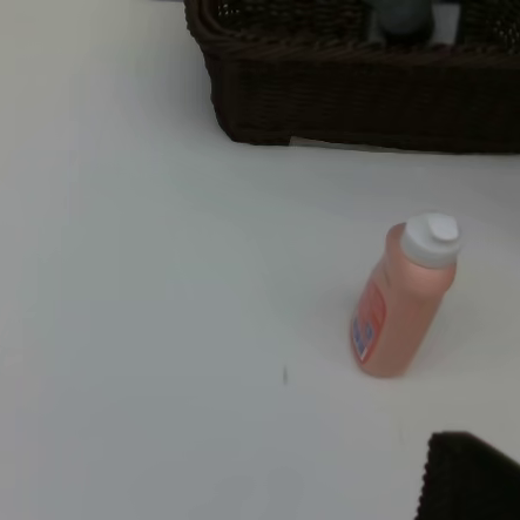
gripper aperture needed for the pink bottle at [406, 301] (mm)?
Somewhere near 37 millimeters.

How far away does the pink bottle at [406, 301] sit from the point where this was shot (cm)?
The camera is 35.0 centimeters from the pink bottle at [406, 301].

